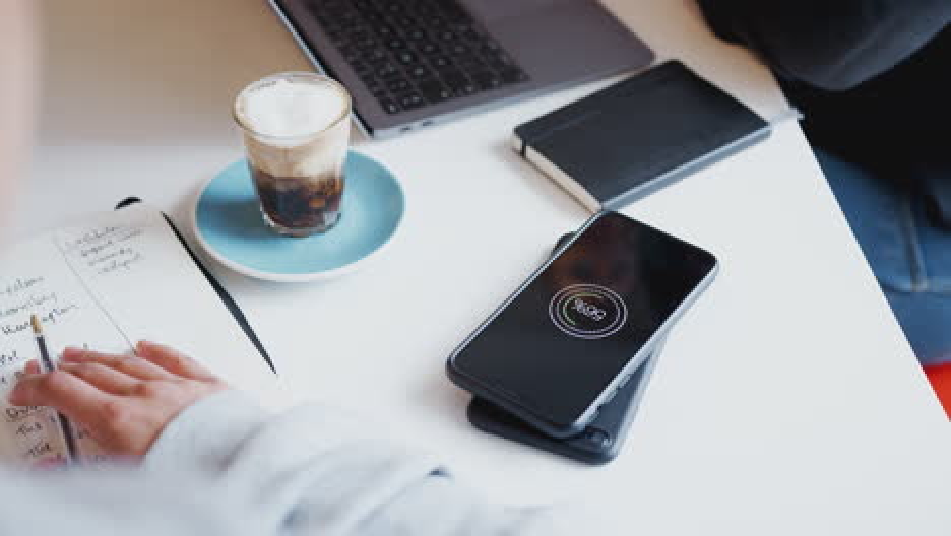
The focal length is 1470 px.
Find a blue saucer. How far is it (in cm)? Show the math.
Location: (299, 254)
Edge pixels: (196, 234), (401, 216)
Span in pixels = √((401 - 196)² + (234 - 216)²) = 206 px
True span ≈ 13.2 cm
Distance = focal length × true span / span in pixels = 1470 × 13.2 / 206 = 94.2 cm
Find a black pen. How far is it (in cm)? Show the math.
Location: (49, 368)
Edge pixels: (33, 315), (74, 461)
Span in pixels = √((74 - 33)² + (461 - 315)²) = 152 px
True span ≈ 8.5 cm
Distance = focal length × true span / span in pixels = 1470 × 8.5 / 152 = 82.2 cm
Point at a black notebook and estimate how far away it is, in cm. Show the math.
Location: (639, 135)
Edge pixels: (525, 157), (752, 112)
Span in pixels = √((752 - 525)² + (157 - 112)²) = 231 px
True span ≈ 16.1 cm
Distance = focal length × true span / span in pixels = 1470 × 16.1 / 231 = 102.5 cm
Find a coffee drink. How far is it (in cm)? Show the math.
Location: (295, 149)
Edge pixels: (289, 74), (305, 234)
Span in pixels = √((305 - 289)² + (234 - 74)²) = 161 px
True span ≈ 10.1 cm
Distance = focal length × true span / span in pixels = 1470 × 10.1 / 161 = 92.2 cm
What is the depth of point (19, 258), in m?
0.90
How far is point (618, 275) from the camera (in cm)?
90.0
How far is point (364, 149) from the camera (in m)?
1.02
